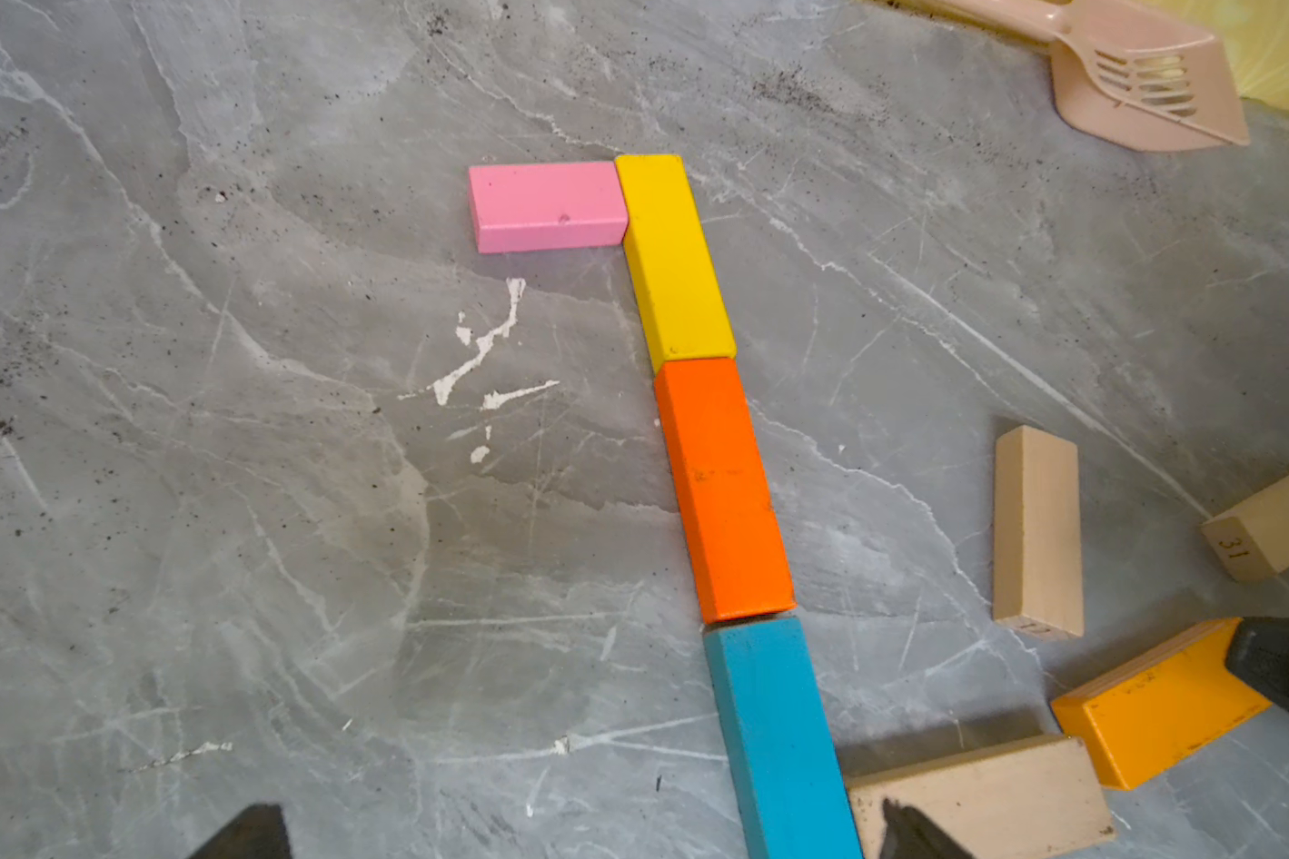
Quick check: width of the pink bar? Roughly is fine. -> 3 cm.
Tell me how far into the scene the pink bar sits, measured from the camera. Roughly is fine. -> 24 cm.
